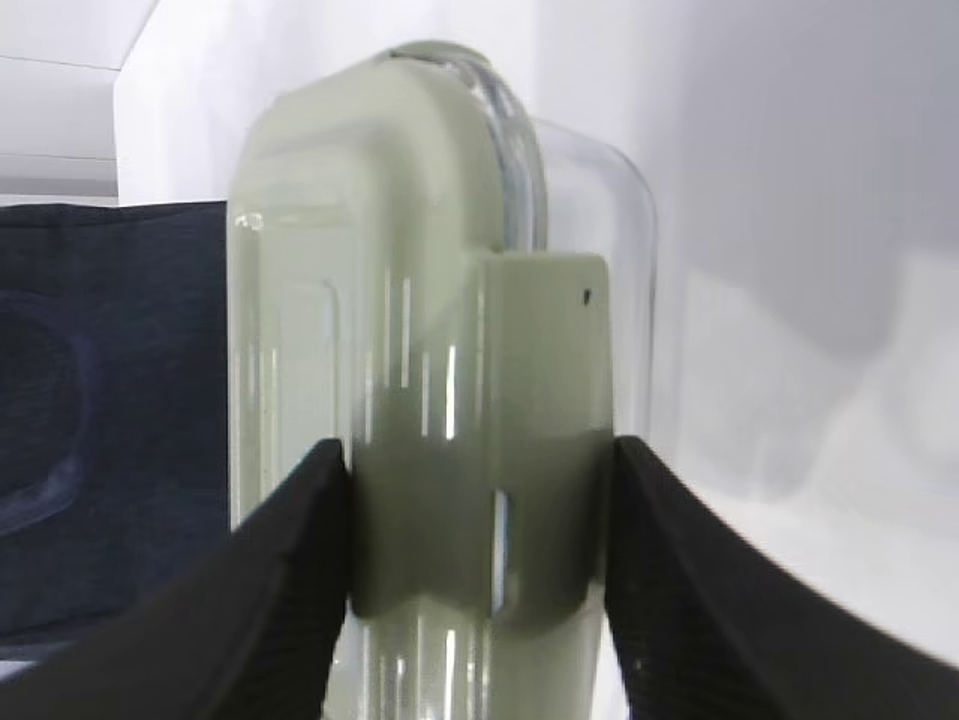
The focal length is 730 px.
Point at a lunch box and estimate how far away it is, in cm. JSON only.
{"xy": [405, 270], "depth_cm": 10.4}
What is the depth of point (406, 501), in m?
0.106
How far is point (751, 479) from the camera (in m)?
0.175
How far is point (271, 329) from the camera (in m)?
0.148
